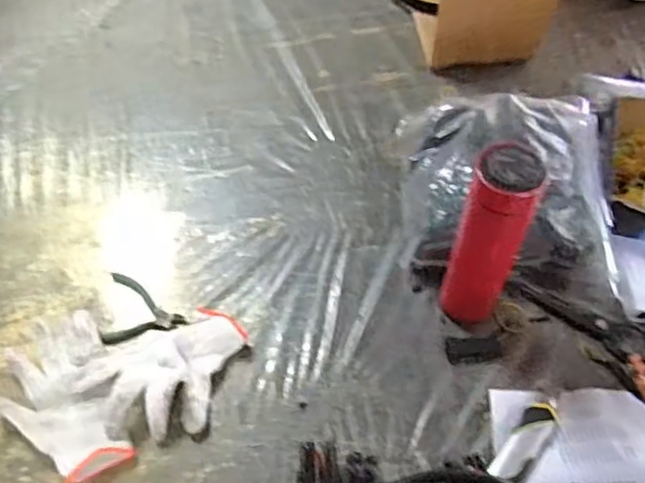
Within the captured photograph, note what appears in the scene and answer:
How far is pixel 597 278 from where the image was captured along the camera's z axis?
739 millimetres

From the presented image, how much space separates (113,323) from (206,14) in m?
0.61

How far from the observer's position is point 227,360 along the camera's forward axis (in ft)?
2.31

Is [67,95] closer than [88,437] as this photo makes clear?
No

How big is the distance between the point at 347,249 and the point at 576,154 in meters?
0.32

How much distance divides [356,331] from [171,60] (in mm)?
567

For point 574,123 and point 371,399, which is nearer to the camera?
point 371,399

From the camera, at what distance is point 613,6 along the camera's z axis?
1.08 m

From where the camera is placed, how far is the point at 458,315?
2.418ft

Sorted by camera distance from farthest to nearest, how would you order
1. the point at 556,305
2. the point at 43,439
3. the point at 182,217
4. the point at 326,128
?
the point at 326,128
the point at 182,217
the point at 556,305
the point at 43,439

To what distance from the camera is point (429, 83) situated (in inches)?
38.44

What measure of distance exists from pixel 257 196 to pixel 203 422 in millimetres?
323

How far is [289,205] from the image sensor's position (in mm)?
851

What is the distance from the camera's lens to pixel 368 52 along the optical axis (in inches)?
40.94

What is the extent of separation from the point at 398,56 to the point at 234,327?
544mm

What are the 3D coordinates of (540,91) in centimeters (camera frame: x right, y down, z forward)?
(31.7, -21.4, 95.4)

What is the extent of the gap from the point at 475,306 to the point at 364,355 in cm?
13.7

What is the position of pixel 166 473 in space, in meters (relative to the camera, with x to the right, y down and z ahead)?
(-0.166, 0.247, 0.644)

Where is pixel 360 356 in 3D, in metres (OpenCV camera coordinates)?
(0.043, 0.135, 0.718)

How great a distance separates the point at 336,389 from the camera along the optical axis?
696 mm

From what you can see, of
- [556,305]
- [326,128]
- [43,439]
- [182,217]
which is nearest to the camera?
[43,439]

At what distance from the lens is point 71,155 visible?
920 mm
